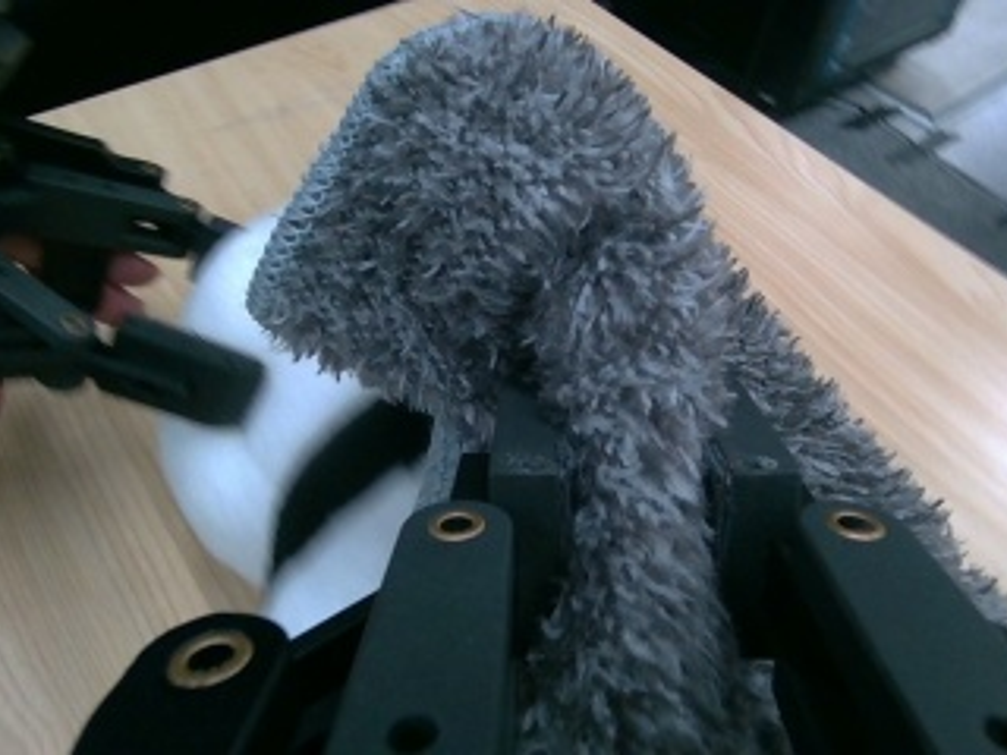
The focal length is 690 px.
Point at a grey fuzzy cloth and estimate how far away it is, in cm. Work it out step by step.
Position in the image: (492, 253)
Opposite edges: (354, 101), (767, 680)
Span in the image = sqrt((767 - 354)^2 + (680 - 101)^2) = 711 px
Real span: about 9.2 cm
Distance = focal length * real span / span in the image = 690 * 9.2 / 711 = 8.9 cm
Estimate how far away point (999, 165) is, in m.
1.458
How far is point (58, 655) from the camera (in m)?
0.232
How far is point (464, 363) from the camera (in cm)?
9.6
